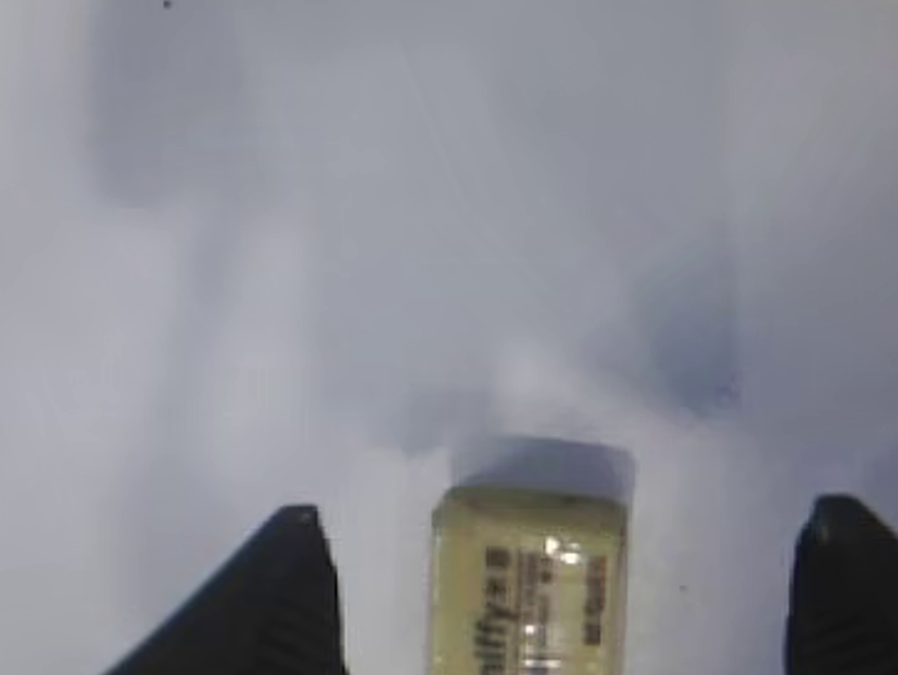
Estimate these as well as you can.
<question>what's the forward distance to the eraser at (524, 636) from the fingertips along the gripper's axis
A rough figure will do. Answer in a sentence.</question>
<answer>To be level with the eraser at (524, 636), the gripper must still advance 1 centimeter.</answer>
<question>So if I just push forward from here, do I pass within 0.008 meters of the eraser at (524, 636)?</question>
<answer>No</answer>
